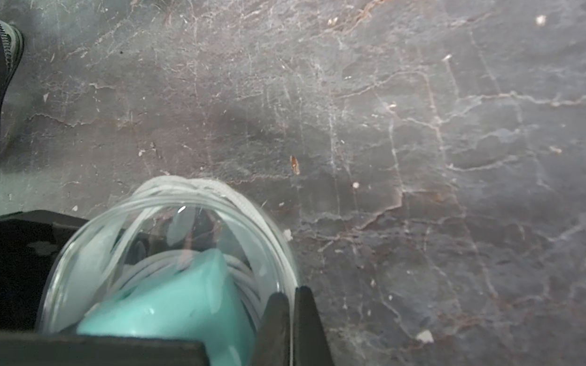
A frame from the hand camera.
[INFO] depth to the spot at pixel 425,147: 4.1 inches
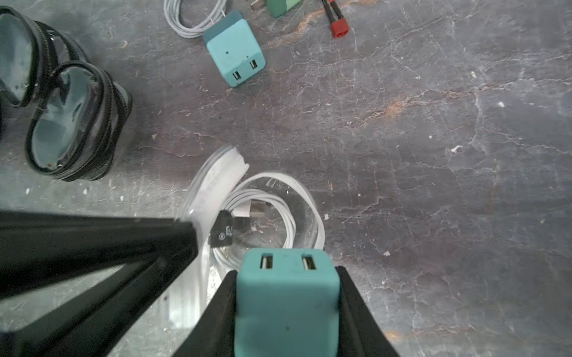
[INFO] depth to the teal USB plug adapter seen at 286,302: 3.0 inches
